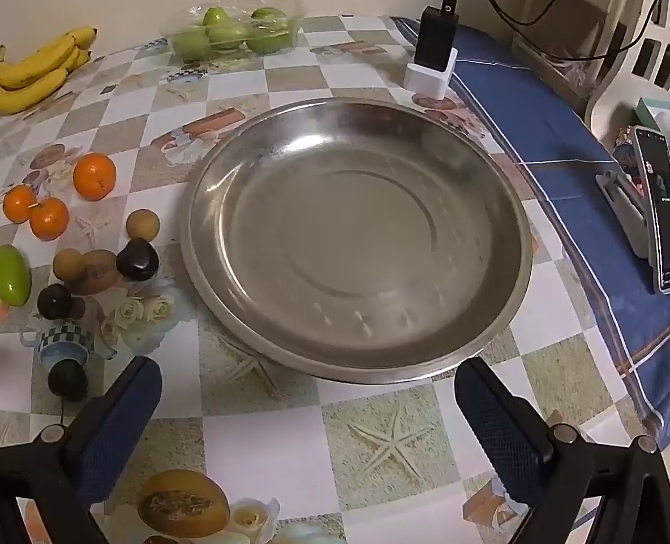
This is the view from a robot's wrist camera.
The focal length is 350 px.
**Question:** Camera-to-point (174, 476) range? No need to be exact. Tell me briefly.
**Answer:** It's 0.15 meters away.

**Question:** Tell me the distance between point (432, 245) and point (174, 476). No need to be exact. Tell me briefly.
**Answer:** About 0.22 meters.

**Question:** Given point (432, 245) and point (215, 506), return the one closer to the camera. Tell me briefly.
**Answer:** Point (215, 506) is nearer.

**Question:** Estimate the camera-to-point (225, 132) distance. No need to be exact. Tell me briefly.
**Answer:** Its depth is about 0.29 meters.

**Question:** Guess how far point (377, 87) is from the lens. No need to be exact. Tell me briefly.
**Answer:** About 0.35 meters from the camera.

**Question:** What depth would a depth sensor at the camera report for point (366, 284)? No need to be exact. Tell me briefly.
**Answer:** It's 0.22 meters away.

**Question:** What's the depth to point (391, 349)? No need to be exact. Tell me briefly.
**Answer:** Approximately 0.20 meters.

